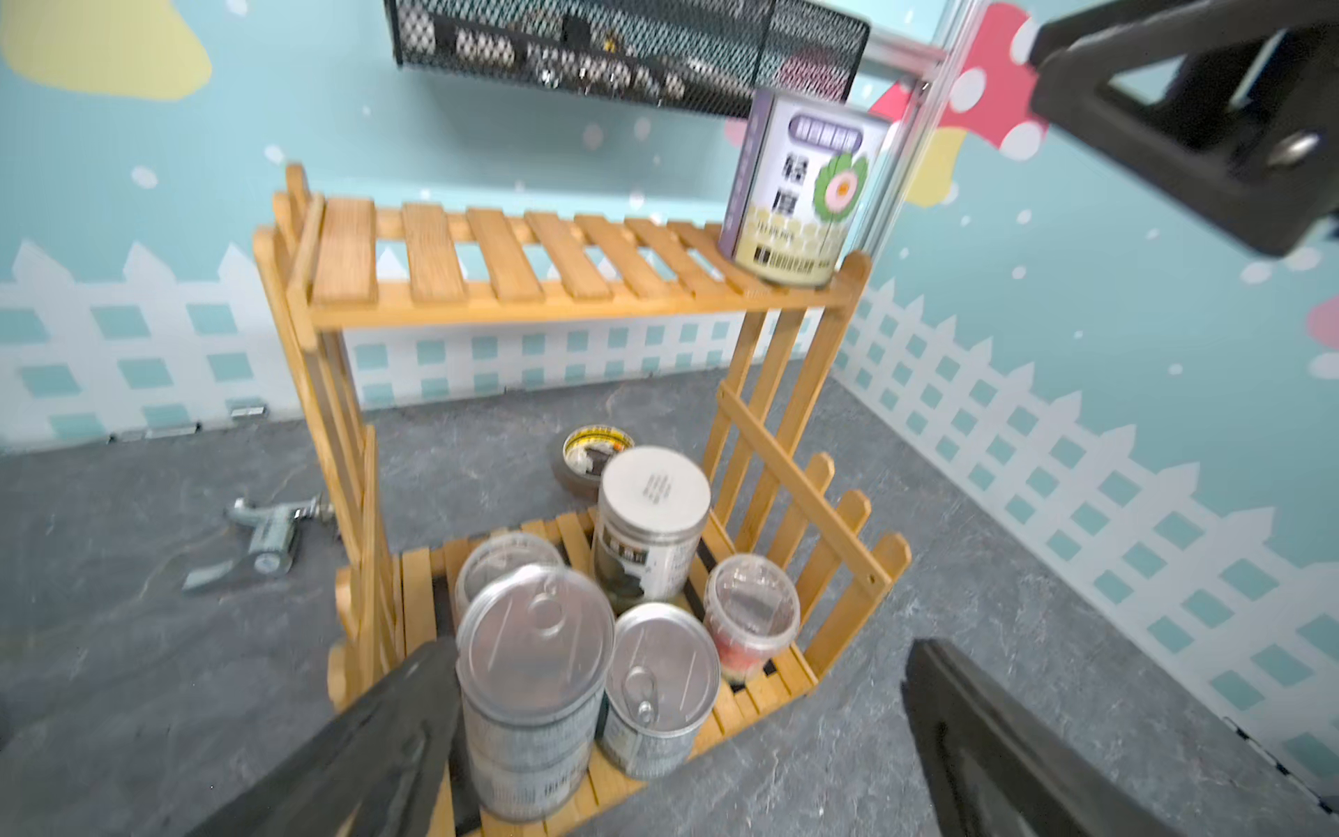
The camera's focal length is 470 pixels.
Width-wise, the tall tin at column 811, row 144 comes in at 67 millimeters.
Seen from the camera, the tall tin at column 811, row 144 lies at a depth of 228 millimeters.
